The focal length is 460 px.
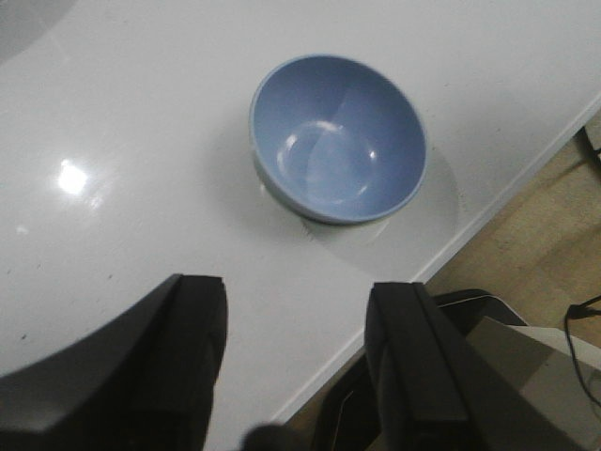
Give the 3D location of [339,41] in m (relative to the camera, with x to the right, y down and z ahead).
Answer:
(0.036, -0.152, 0.432)

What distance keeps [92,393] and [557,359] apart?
30.87 inches

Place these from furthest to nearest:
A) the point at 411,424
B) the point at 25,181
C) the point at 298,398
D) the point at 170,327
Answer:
the point at 25,181 → the point at 298,398 → the point at 170,327 → the point at 411,424

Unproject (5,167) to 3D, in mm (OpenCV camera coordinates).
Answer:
(-250, -31, 392)

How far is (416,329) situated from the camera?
9.4 centimetres

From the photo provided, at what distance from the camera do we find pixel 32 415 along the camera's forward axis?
6.2cm

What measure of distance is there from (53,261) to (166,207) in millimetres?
96

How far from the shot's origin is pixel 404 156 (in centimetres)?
35.7

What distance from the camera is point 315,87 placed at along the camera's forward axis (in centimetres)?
36.7

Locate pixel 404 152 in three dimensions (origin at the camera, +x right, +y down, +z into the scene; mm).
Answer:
(80, -40, 357)

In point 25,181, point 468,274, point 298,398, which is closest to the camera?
point 298,398

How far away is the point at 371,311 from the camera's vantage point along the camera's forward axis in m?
0.111

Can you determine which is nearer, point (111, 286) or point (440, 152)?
point (111, 286)

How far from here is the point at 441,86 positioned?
1.384 feet

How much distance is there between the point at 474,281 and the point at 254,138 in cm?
104.5

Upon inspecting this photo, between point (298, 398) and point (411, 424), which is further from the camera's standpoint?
point (298, 398)

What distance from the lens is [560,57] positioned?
43.3cm

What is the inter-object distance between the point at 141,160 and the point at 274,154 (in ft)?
0.407

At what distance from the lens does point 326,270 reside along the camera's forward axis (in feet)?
1.231

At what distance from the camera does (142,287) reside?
0.368 m

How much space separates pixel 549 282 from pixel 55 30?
1.234 metres

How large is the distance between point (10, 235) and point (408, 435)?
0.392 m
